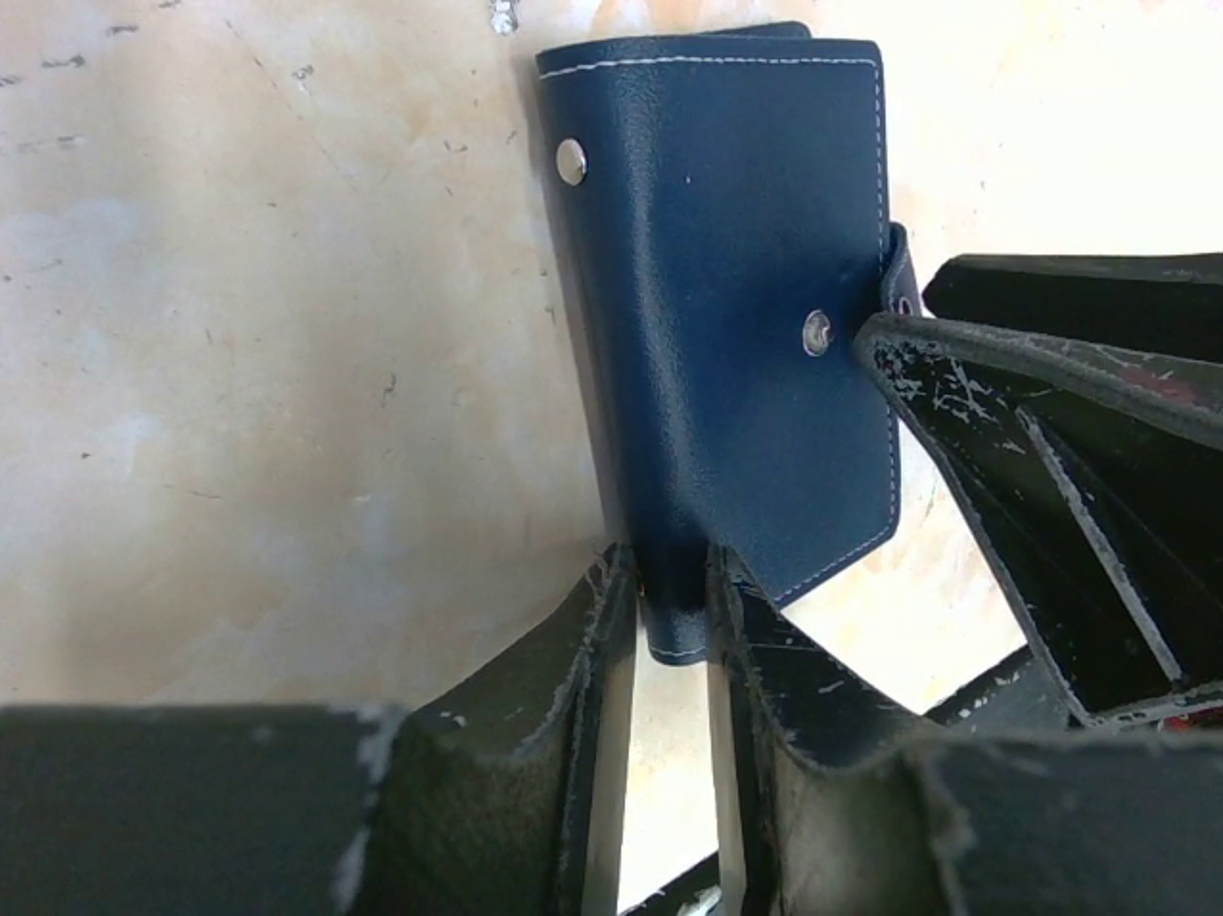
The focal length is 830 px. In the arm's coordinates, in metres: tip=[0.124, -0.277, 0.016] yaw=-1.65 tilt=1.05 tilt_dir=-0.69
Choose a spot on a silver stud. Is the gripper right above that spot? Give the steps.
Silver stud: at (570, 154)
Spot straight below the gripper: (665, 563)
Offset right in the picture ≈ -0.022 m
Offset up in the picture ≈ 0.066 m
Picture right, in the arm's axes = (cos(yaw), sin(yaw)) = (cos(-1.65), sin(-1.65)) = (-0.079, -0.997)
Picture up, in the arm's axes = (-sin(yaw), cos(yaw)) = (0.997, -0.079)
Move = offset right * picture right + offset up * picture up = -0.022 * (-0.079, -0.997) + 0.066 * (0.997, -0.079) = (0.068, 0.017) m
New position = tip + move = (0.124, -0.277) + (0.068, 0.017) = (0.192, -0.260) m
Distance to move = sqrt(0.068^2 + 0.017^2) = 0.070 m
Lined up (within 0.02 m)? 0.070 >= 0.02, so no
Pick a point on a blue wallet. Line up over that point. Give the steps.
Blue wallet: at (710, 129)
Spot straight below the gripper: (665, 563)
Offset right in the picture ≈ -0.001 m
Offset up in the picture ≈ 0.073 m
Picture right, in the arm's axes = (cos(yaw), sin(yaw)) = (cos(-1.65), sin(-1.65)) = (-0.079, -0.997)
Picture up, in the arm's axes = (-sin(yaw), cos(yaw)) = (0.997, -0.079)
Move = offset right * picture right + offset up * picture up = -0.001 * (-0.079, -0.997) + 0.073 * (0.997, -0.079) = (0.073, -0.005) m
New position = tip + move = (0.124, -0.277) + (0.073, -0.005) = (0.197, -0.282) m
Distance to move = sqrt(0.073^2 + (-0.005)^2) = 0.073 m
Lined up before moving (within 0.02 m)? 0.073 >= 0.02, so no
